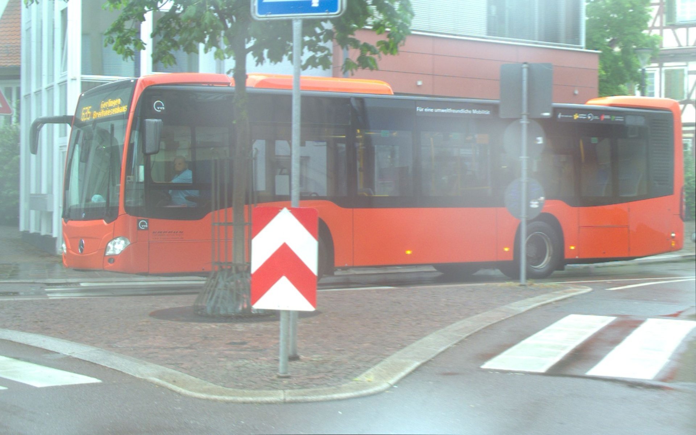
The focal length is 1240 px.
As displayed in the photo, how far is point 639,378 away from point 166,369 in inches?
143

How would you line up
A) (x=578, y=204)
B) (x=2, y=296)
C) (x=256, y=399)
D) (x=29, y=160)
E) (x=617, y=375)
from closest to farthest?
(x=256, y=399), (x=617, y=375), (x=2, y=296), (x=578, y=204), (x=29, y=160)

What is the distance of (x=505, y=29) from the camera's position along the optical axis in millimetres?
26645

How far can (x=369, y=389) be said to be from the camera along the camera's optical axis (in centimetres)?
895

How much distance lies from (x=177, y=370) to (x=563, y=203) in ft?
38.1

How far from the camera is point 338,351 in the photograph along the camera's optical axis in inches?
419

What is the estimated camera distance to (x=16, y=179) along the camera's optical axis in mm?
32492

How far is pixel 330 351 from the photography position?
35.2 feet

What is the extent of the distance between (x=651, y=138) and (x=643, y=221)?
1.40 m

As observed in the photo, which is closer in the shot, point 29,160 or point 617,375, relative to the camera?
point 617,375

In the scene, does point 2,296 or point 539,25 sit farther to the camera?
point 539,25

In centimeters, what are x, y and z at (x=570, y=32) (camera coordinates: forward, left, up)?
(2776, -502, 400)

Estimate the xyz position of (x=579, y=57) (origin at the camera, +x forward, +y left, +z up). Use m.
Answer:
(27.65, -5.21, 3.44)

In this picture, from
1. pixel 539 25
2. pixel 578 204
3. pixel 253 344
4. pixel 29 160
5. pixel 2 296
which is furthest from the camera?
pixel 29 160

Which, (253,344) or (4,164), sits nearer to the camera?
(253,344)

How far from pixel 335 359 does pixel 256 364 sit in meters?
0.61

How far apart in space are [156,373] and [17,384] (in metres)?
1.05

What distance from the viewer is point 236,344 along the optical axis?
11205mm

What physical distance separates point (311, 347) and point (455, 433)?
3649 millimetres

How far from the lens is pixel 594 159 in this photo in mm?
20268

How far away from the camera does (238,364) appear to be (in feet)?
30.2

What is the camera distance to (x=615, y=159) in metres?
20.6

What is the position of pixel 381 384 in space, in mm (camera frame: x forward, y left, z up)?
(9006, -261, -1235)
